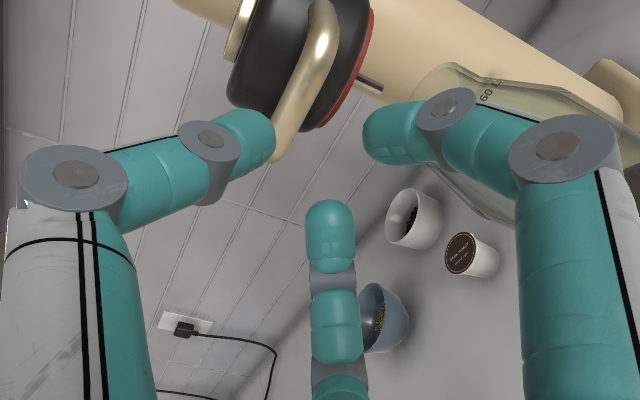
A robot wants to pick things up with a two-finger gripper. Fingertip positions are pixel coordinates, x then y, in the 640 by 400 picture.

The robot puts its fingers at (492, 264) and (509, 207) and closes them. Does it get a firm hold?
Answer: No

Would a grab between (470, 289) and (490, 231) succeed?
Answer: Yes

